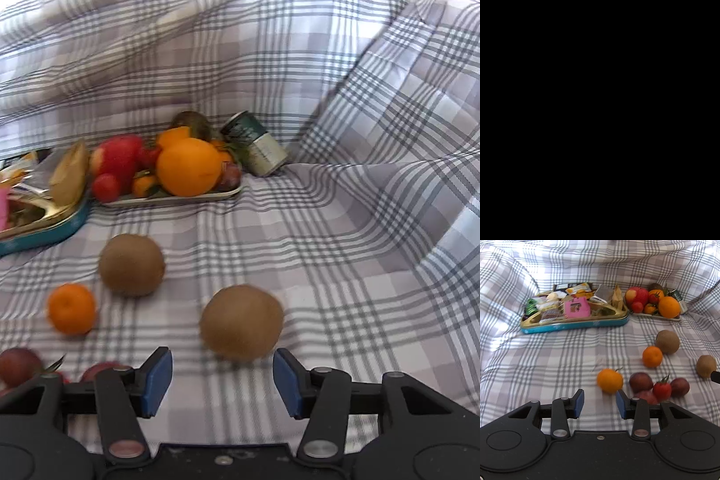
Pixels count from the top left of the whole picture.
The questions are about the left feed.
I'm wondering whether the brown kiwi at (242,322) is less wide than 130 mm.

Yes.

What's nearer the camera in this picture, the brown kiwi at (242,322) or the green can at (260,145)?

The brown kiwi.

